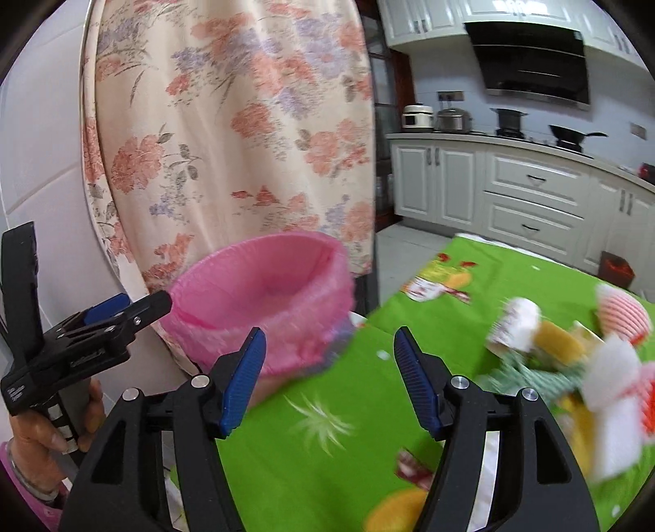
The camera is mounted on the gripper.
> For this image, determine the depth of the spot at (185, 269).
~41.1 cm
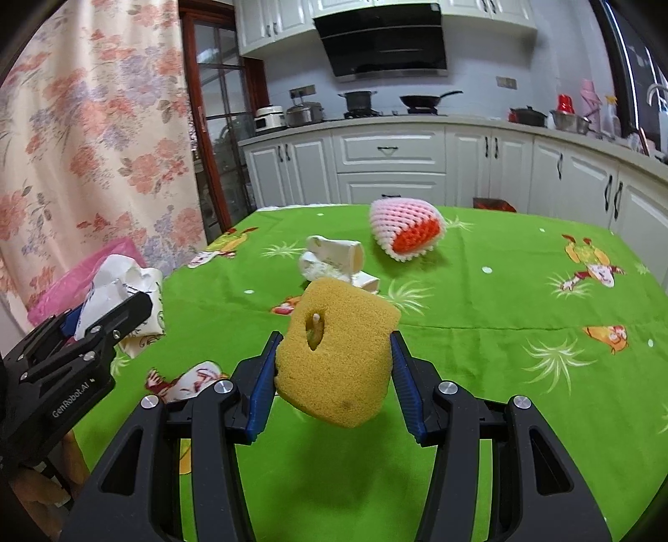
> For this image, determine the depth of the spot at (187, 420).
~6.1 cm
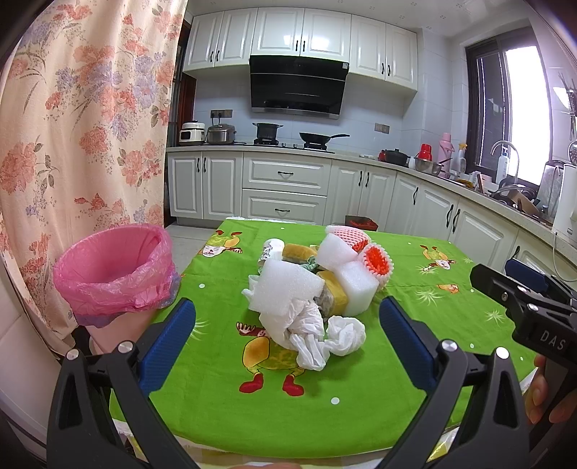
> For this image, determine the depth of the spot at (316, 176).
~178.2 cm
